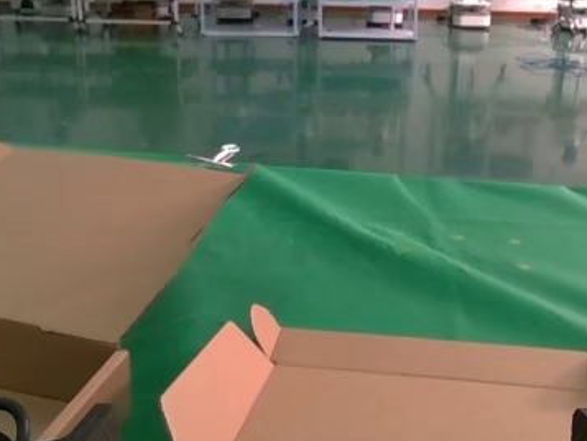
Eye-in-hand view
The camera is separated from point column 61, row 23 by 552 centimeters.
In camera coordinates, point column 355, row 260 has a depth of 64 centimeters.
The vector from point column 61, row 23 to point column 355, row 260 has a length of 558 centimeters.
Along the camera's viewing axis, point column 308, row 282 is 60 centimeters out.
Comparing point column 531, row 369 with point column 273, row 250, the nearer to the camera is point column 531, row 369.
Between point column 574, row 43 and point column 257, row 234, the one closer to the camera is point column 257, row 234.
